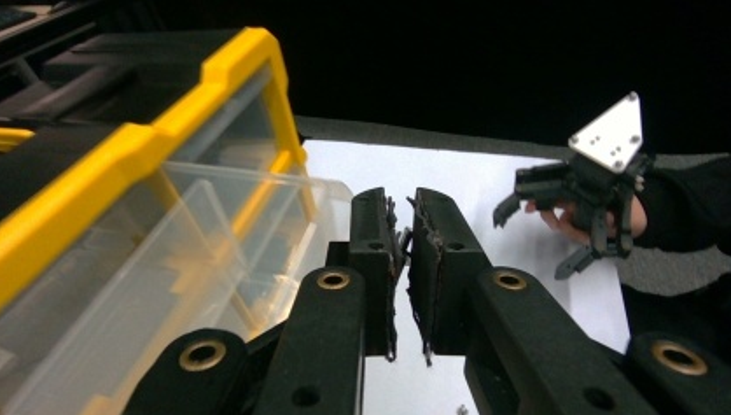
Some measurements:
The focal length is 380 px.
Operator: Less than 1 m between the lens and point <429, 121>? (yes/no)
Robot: No
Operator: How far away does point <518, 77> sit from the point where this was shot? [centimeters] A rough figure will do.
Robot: About 133 cm
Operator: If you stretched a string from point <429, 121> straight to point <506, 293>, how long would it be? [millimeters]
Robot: About 1554 mm
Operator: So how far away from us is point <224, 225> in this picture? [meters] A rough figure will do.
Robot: About 0.21 m
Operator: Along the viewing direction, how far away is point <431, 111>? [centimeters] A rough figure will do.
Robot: About 152 cm
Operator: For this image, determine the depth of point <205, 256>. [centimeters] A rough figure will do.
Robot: About 20 cm
